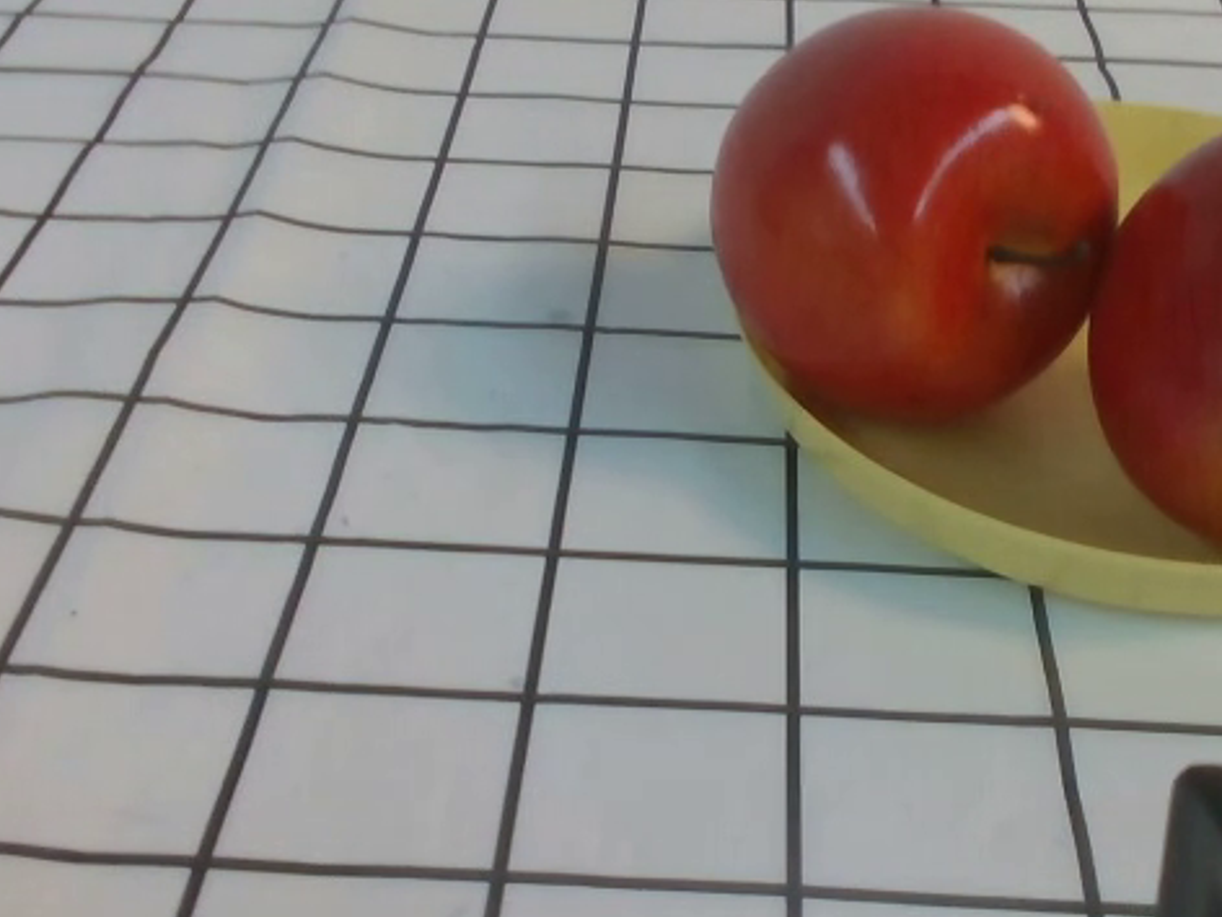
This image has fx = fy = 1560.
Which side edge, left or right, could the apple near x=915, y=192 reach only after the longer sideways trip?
Left
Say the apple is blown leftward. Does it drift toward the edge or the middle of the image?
The middle
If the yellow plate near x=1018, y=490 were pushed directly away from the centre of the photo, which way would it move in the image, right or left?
Right
